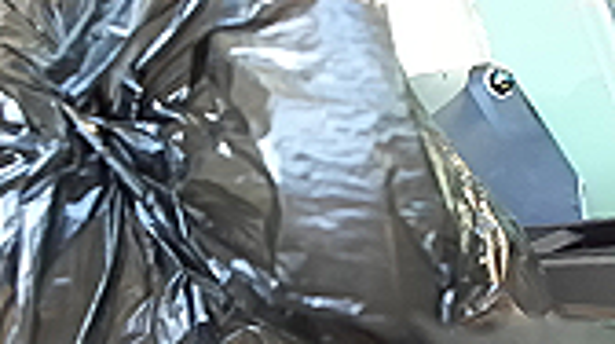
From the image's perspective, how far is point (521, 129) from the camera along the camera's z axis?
1.817ft

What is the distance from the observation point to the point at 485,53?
34.62 inches

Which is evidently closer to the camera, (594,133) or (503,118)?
(503,118)

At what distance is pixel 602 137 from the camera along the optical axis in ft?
2.508

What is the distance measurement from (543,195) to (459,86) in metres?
0.240

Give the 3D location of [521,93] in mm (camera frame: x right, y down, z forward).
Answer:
(350, -130, 543)

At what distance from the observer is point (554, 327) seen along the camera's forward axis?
103 mm

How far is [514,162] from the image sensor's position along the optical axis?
1.826 ft

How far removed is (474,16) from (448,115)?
0.520 meters

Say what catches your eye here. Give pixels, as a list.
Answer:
- tight gather [100,148]
- trash bag [338,166]

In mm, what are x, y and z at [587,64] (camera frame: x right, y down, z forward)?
(606, -235, 716)

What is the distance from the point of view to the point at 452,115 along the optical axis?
544mm

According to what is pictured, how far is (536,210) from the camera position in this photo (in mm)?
562

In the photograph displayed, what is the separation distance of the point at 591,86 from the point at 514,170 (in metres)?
0.374

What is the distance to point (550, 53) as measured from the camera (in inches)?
29.84

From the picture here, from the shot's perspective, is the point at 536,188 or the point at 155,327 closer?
the point at 155,327

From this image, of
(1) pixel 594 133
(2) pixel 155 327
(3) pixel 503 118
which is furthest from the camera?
(1) pixel 594 133

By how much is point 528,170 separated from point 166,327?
61.5cm
